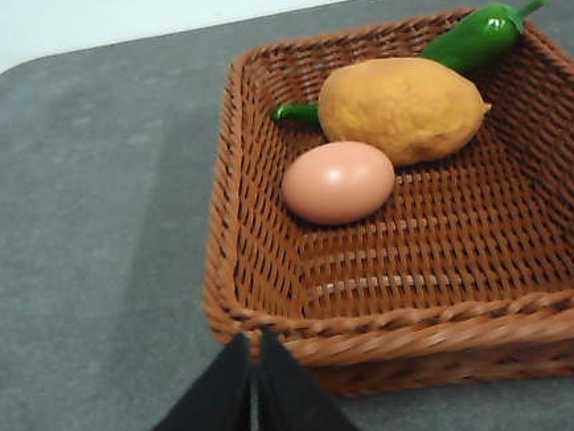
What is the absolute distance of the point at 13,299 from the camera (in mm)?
330

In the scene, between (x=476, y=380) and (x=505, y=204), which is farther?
(x=505, y=204)

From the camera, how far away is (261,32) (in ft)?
2.136

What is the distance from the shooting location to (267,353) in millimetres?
110

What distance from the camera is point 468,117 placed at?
330 millimetres

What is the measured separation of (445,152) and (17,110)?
0.422m

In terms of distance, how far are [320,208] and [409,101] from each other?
7.7 centimetres

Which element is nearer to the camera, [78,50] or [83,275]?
[83,275]

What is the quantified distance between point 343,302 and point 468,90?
0.463ft

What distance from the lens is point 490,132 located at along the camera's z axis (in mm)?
387

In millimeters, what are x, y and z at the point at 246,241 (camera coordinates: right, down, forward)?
(-17, 11, 258)

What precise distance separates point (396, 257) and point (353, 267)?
2.2cm

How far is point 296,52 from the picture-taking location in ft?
1.389

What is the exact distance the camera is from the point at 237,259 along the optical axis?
9.39 inches

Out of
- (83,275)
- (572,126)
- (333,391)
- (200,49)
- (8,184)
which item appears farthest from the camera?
(200,49)

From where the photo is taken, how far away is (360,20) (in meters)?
0.634

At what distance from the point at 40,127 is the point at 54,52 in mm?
210

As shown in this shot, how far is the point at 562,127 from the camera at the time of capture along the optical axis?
316 mm

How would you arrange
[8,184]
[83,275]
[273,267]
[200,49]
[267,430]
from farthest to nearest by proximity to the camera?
[200,49] > [8,184] > [83,275] > [273,267] > [267,430]

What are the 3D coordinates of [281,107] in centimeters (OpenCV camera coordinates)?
(-0.4, -7.3, 40.3)

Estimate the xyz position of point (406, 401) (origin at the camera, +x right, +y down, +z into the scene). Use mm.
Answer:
(47, 74, 244)

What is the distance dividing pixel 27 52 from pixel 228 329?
1.986 feet

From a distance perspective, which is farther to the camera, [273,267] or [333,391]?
[273,267]
